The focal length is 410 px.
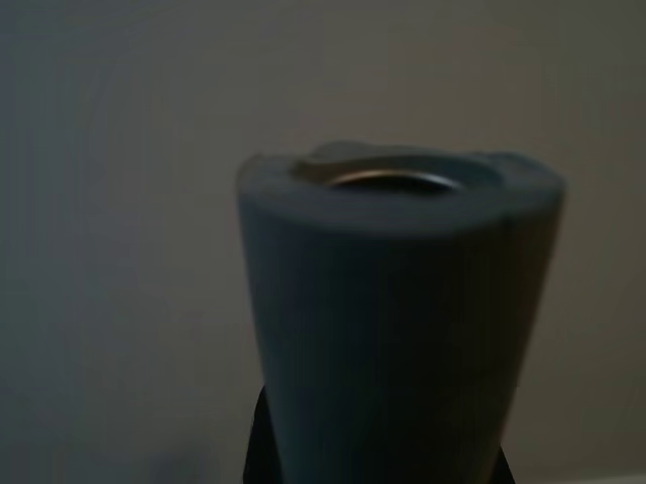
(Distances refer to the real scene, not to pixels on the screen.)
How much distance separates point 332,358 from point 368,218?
9.6cm

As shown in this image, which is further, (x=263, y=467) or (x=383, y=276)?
(x=383, y=276)

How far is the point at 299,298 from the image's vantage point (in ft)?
0.485

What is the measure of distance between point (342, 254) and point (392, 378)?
0.067m

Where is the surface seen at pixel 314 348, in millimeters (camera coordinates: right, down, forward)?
(-2, 28, 102)

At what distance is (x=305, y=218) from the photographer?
0.175 meters

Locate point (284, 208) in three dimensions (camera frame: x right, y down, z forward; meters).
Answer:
(-0.017, -0.012, 0.178)

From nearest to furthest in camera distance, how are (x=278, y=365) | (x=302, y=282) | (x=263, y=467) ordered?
1. (x=263, y=467)
2. (x=278, y=365)
3. (x=302, y=282)

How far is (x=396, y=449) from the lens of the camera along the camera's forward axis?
0.081 meters

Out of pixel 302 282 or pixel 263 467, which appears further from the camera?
pixel 302 282

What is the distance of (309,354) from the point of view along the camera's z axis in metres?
0.100

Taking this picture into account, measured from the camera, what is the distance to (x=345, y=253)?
170 millimetres

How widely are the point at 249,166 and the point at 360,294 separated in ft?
0.275

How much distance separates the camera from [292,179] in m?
0.189

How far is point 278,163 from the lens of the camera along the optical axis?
0.641 feet

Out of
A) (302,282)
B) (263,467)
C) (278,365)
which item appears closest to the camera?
(263,467)

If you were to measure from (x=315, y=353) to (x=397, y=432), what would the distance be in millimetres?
26

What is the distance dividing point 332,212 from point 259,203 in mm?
32

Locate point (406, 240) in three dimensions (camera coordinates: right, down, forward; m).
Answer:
(0.039, 0.002, 0.191)

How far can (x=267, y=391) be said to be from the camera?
0.088m

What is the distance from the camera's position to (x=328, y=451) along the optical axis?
0.077 metres
